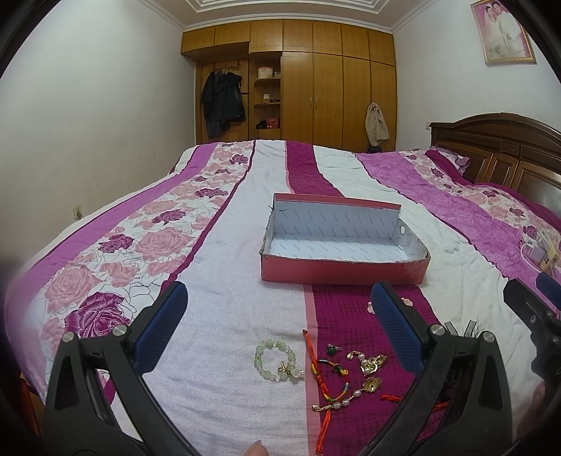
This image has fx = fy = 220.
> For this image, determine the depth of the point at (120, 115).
I'd say 53.9 in.
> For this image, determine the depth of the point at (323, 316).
I'd say 9.4 in.
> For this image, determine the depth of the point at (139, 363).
I'd say 2.1 in.
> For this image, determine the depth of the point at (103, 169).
I'd say 51.3 in.
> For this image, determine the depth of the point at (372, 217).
I'd say 16.1 in.
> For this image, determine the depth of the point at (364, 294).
I'd say 10.8 in.
